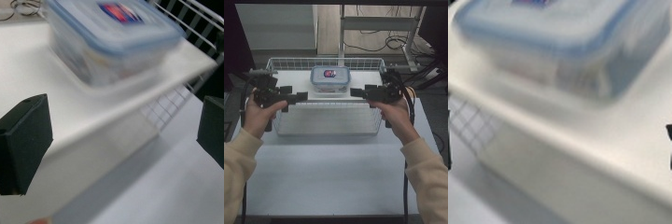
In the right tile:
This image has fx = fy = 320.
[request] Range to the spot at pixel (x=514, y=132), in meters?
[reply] 0.465
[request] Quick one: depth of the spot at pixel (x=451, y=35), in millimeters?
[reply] 358
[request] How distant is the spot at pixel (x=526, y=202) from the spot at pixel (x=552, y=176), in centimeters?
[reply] 4.8
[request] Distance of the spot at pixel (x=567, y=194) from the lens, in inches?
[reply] 14.7
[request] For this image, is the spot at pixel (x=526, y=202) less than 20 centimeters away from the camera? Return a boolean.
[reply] false
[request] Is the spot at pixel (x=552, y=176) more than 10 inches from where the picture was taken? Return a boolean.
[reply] true
